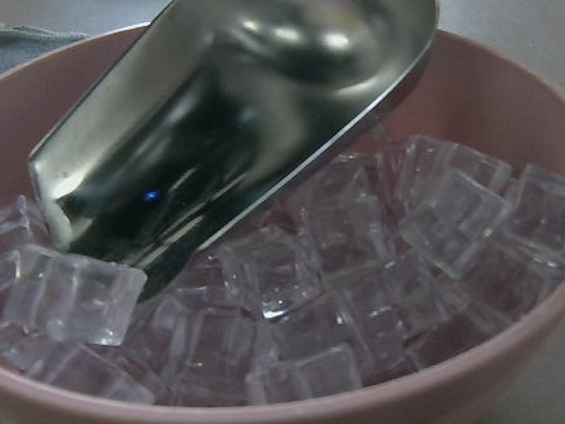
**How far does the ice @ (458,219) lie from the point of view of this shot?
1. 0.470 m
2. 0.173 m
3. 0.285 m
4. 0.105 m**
2

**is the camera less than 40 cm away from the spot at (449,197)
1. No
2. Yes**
2

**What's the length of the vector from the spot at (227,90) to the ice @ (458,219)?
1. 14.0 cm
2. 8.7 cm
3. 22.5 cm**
2

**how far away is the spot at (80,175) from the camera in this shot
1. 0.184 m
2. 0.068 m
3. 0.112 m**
1

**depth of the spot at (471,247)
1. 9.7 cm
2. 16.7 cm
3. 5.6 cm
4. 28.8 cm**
2

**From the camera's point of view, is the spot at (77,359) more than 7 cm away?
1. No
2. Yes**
2

